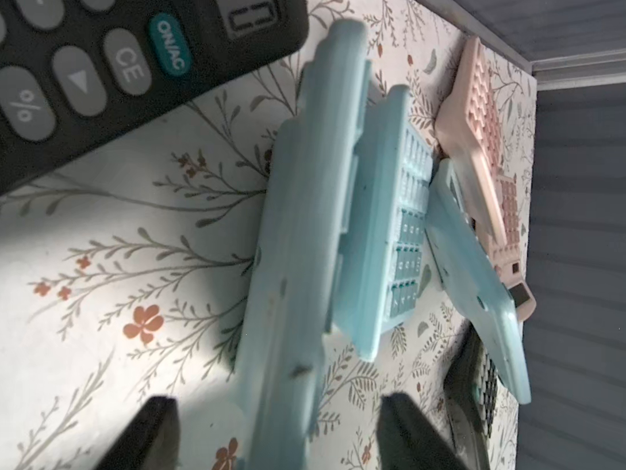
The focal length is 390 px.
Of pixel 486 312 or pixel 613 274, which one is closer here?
pixel 486 312

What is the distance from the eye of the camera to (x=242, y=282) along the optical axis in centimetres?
17.8

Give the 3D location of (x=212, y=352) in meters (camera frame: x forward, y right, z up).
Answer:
(0.169, -0.044, -0.047)

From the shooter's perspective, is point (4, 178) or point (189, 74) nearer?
point (4, 178)

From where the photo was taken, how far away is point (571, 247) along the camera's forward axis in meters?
0.686

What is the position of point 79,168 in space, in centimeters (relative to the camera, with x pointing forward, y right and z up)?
(11.4, -7.4, 2.0)

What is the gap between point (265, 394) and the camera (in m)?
0.079

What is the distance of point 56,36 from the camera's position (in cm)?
8.6

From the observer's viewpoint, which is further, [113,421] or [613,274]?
[613,274]

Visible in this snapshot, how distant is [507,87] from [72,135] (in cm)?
50.1

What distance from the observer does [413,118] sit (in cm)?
29.4

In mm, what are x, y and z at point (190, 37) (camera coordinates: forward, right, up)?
(110, -38, 57)

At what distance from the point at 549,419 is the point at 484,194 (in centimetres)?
59.8

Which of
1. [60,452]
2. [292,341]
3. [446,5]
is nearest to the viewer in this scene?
[292,341]

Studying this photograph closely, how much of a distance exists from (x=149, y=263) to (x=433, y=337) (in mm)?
294

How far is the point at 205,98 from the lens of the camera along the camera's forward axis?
0.147 meters

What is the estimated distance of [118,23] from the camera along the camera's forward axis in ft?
0.315

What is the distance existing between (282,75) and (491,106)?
0.268m

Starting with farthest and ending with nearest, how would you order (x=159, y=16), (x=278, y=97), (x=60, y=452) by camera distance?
(x=278, y=97)
(x=60, y=452)
(x=159, y=16)

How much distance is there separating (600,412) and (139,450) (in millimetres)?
820

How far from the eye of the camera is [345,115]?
0.265ft

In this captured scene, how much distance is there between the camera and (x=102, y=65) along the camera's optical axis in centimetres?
9.6

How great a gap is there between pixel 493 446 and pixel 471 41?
49.5cm
